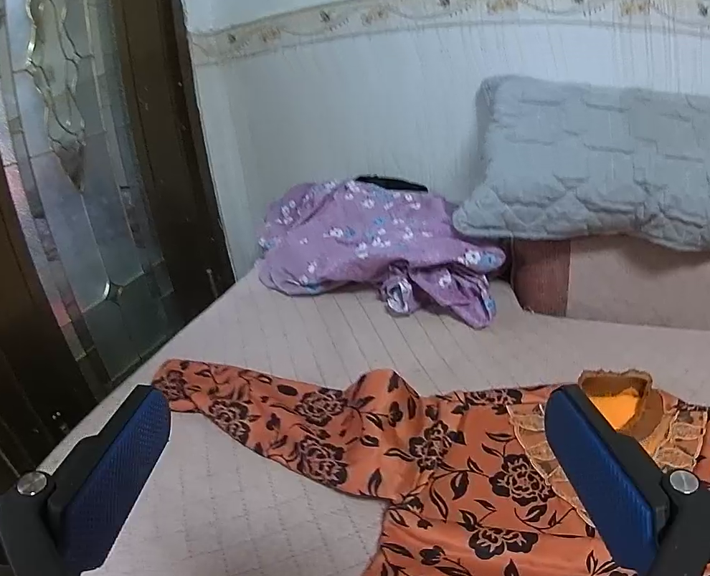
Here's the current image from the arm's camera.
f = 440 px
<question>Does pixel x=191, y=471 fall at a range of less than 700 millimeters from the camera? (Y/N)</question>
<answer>Y.</answer>
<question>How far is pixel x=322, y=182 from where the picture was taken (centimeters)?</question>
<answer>Approx. 117.6 centimeters.</answer>
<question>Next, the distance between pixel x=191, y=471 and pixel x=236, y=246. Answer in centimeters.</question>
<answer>Approx. 92.1 centimeters.</answer>
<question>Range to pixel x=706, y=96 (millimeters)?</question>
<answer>Approx. 613 millimeters.</answer>
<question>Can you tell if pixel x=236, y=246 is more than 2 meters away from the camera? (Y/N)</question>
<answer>N.</answer>
